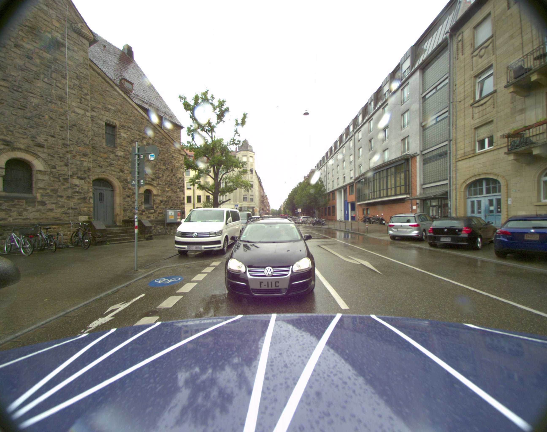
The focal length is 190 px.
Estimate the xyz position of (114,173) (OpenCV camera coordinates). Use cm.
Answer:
(-973, -273, 1165)

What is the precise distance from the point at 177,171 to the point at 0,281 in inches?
504

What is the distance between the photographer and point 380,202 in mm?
25906

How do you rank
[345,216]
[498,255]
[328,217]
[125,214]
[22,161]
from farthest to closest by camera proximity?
1. [328,217]
2. [345,216]
3. [125,214]
4. [22,161]
5. [498,255]

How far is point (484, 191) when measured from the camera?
13.1m

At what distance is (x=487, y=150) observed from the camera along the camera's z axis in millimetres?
12910

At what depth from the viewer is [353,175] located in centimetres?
3473

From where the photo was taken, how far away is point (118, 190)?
39.0 ft

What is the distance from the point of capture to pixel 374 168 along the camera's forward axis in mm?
24259

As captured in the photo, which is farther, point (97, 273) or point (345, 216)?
point (345, 216)

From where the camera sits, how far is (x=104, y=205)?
11.4 metres

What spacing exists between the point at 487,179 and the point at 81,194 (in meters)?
24.2

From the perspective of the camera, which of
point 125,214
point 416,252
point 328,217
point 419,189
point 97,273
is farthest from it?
point 328,217

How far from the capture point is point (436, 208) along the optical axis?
17.1 meters

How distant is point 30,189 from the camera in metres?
8.28

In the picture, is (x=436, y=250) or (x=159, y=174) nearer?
(x=436, y=250)

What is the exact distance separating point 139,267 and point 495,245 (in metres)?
11.8

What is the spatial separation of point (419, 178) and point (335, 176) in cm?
2607

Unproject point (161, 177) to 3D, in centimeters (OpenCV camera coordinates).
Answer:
(-845, -303, 1435)

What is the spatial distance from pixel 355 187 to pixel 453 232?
26463 millimetres

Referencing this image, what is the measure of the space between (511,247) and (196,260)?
10.6 metres

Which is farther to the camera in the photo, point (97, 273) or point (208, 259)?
point (208, 259)

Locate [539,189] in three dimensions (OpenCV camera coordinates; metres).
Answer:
(13.87, -1.48, 10.06)
